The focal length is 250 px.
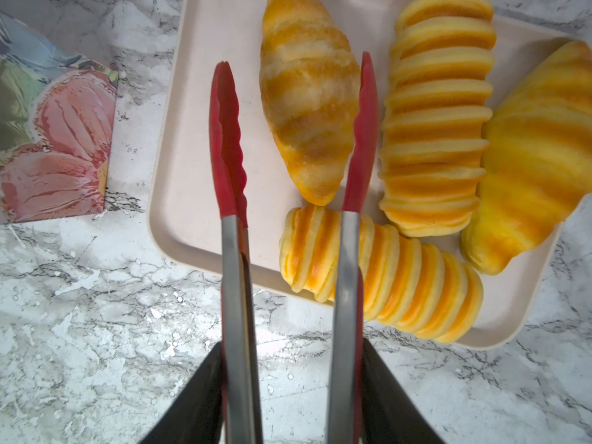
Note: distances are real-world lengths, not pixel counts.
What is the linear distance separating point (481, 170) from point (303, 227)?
11.9cm

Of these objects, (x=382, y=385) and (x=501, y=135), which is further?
(x=501, y=135)

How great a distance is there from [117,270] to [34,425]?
17.6 cm

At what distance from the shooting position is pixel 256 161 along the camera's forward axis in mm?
199

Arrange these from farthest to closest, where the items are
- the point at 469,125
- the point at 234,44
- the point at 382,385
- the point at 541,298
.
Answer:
the point at 541,298 → the point at 234,44 → the point at 469,125 → the point at 382,385

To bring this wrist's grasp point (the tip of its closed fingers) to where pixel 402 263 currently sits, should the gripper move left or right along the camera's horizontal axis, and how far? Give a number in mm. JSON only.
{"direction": "right", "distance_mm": 73}

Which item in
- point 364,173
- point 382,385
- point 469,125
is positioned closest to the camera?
point 382,385

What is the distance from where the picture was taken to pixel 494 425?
23.0cm

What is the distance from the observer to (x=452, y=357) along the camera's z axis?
8.75 inches

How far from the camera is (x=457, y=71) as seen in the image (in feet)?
0.490

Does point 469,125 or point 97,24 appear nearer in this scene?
point 469,125

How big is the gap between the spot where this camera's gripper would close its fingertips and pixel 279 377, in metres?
0.156

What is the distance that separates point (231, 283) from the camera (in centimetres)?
9.1

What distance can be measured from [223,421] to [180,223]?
0.517 feet

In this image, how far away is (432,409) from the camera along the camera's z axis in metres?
0.229

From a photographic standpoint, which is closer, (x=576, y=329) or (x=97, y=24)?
(x=97, y=24)

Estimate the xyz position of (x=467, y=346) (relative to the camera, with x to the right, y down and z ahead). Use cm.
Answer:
(13.6, 9.2, 20.4)

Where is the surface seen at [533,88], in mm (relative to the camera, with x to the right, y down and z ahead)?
(152, -80, 161)

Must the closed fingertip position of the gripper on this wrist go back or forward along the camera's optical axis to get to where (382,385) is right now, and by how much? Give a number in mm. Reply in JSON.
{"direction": "back", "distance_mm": 22}

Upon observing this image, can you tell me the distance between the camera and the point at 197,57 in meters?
0.188

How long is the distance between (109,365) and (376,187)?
28.2cm

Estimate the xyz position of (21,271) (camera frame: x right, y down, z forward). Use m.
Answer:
(-0.247, 0.041, 0.218)

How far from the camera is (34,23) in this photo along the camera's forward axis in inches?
7.40

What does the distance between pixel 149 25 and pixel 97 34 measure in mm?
43

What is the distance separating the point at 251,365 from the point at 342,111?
13.3 centimetres

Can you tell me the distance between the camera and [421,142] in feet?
0.517

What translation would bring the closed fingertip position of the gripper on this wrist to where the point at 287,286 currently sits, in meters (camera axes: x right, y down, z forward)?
(-0.005, 0.001, 0.110)
